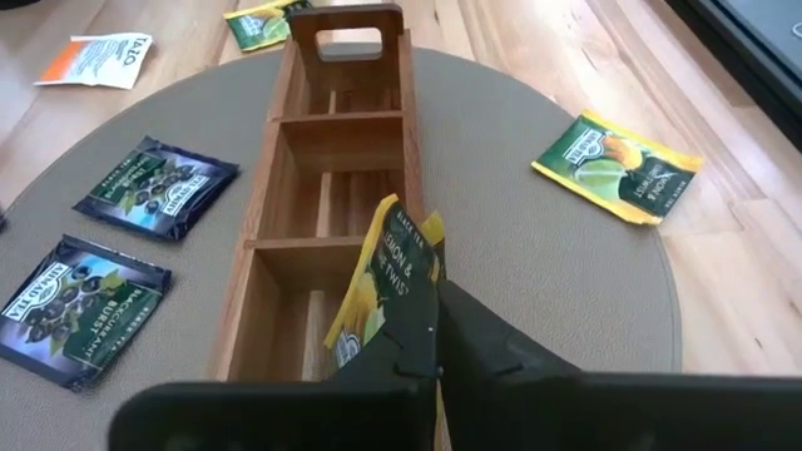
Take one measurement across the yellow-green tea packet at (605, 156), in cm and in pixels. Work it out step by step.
Physical size: about 7.3 cm
Edges: (564, 134), (678, 197)
Size in pixels = sqrt((678 - 564)^2 + (197 - 134)^2) = 130 px
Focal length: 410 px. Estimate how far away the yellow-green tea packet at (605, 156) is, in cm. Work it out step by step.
Distance from the camera = focal length * physical size / size in pixels = 410 * 7.3 / 130 = 23.0 cm
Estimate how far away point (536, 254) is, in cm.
21.4
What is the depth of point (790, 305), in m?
0.193
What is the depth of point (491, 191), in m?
0.240
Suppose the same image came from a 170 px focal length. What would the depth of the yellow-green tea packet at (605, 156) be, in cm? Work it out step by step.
Distance from the camera = focal length * physical size / size in pixels = 170 * 7.3 / 130 = 9.5 cm
